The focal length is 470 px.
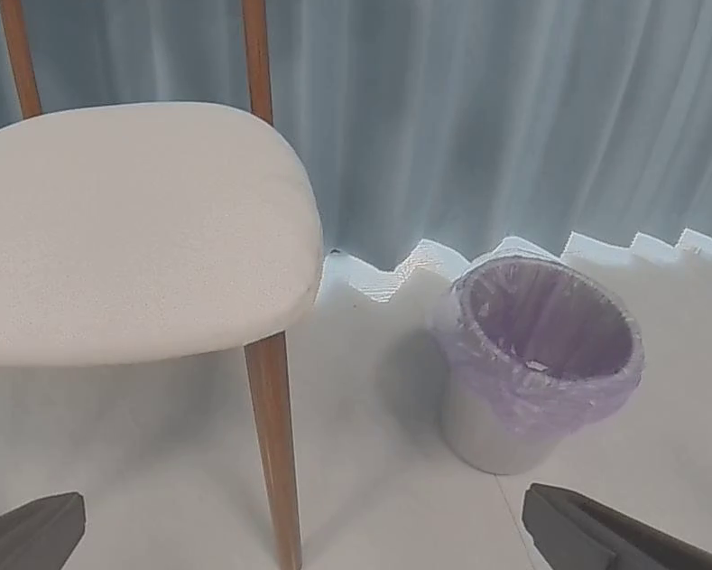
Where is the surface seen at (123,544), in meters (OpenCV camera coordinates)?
(-0.294, 0.343, 0.520)

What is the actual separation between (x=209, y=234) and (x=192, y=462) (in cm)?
45.8

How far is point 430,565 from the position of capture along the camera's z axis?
54.2 cm

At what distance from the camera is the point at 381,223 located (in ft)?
2.864

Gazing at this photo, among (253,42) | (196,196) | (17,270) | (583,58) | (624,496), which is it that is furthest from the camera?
(583,58)

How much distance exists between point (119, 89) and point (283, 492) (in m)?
0.624

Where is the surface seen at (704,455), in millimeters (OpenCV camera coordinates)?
(588, 284, 674)

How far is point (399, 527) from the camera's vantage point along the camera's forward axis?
0.581m

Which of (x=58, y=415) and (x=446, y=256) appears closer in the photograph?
(x=58, y=415)

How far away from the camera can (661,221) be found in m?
1.085

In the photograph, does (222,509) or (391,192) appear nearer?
(222,509)

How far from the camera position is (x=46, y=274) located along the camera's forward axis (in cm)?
24.9

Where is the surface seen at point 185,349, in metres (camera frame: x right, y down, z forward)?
(-0.092, 0.036, 0.244)

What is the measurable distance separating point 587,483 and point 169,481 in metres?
0.603

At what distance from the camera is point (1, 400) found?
0.650m

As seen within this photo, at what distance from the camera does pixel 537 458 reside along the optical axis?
2.082ft

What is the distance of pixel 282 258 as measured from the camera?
286mm

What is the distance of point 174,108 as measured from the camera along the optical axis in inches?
18.52

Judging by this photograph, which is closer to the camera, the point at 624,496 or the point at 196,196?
the point at 196,196

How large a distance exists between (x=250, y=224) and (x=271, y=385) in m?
0.113

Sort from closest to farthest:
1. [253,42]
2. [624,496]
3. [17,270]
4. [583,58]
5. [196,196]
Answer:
[17,270], [196,196], [253,42], [624,496], [583,58]

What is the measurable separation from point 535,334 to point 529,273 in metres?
0.094

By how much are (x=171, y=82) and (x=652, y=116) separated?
93.8cm
